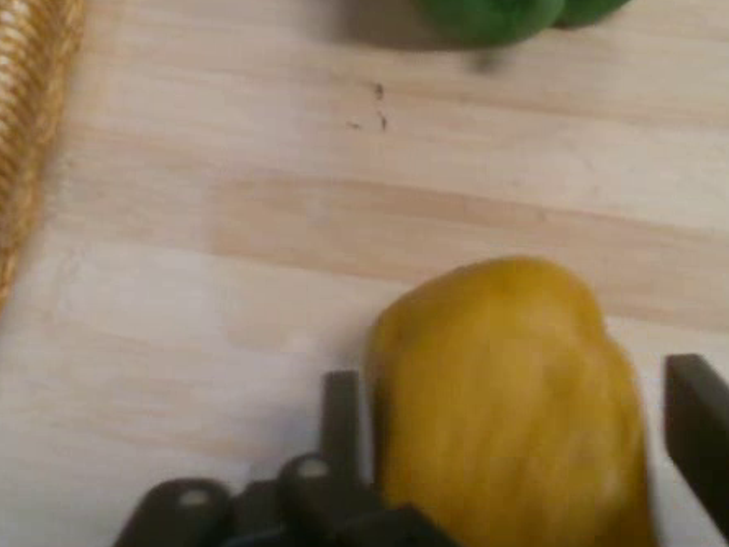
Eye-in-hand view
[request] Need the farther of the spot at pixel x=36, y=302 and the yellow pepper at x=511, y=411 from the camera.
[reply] That would be the spot at pixel x=36, y=302.
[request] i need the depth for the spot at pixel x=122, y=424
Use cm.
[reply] The camera is 23.9 cm from the spot at pixel x=122, y=424.
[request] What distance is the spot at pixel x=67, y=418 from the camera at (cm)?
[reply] 24.1 cm.
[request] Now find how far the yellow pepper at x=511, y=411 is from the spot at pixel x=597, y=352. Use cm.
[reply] That's roughly 1.8 cm.
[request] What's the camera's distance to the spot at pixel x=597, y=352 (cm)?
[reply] Roughly 16.9 cm from the viewpoint.
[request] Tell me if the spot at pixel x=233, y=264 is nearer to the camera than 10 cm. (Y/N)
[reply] N
